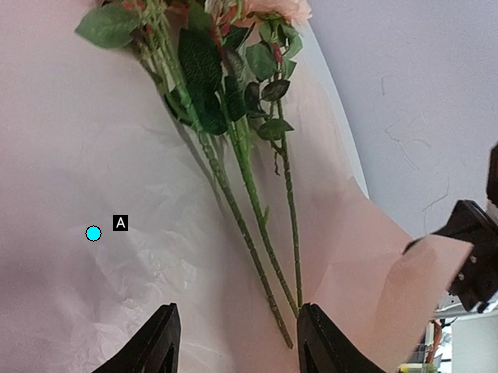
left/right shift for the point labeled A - Left 7.2 centimetres
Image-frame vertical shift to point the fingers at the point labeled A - Up
